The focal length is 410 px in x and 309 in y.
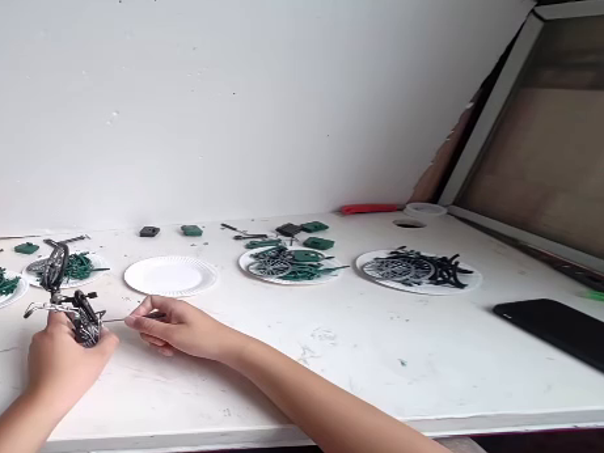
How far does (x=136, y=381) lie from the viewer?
1.358ft

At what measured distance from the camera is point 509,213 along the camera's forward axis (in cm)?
105.6

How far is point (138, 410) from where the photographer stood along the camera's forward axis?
379 millimetres

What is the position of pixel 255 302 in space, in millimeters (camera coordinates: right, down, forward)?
(-58, 144, 624)

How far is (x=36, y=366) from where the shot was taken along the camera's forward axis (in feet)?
1.129

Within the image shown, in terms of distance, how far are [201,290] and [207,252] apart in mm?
147

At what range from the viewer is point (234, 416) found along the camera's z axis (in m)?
0.408

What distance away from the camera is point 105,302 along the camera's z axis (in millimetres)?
539

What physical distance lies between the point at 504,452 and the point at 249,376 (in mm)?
720

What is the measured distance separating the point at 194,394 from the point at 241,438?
67 millimetres

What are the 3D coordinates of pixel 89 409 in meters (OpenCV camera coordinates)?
(-0.192, 0.248, 0.359)

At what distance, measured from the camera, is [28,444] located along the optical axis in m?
0.284

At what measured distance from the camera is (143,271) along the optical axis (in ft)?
2.151

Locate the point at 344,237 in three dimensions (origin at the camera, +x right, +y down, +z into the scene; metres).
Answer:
(0.067, 0.030, 0.895)

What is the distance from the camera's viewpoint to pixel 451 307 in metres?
0.691
